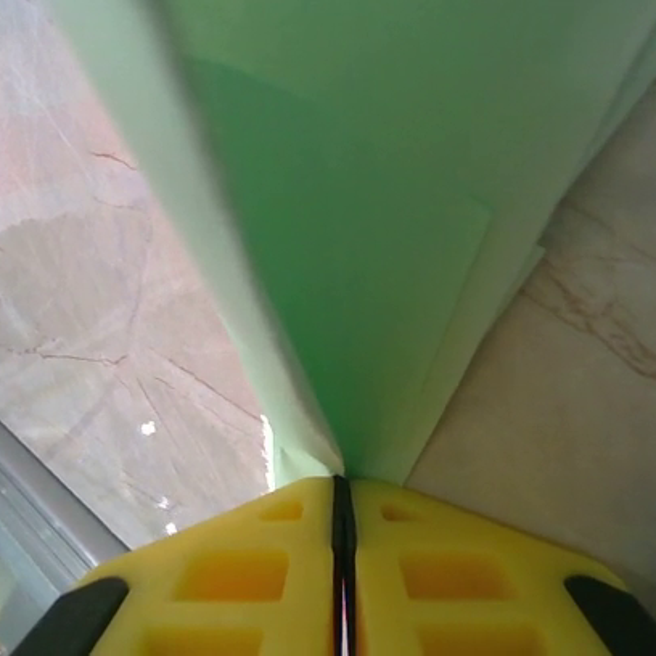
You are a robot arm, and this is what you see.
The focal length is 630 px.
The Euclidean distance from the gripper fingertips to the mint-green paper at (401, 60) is 6.5 cm.
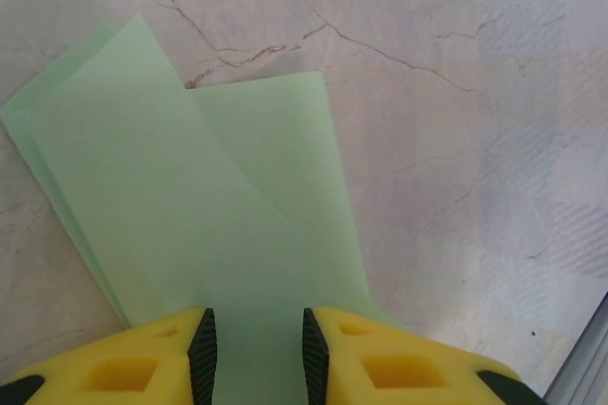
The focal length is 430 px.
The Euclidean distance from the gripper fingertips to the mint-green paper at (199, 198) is 3.1 cm.
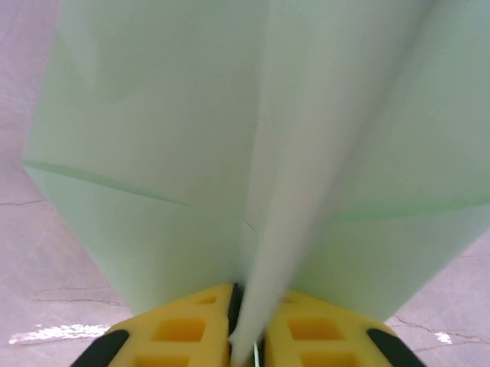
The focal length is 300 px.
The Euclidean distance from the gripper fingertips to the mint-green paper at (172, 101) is 6.2 cm.
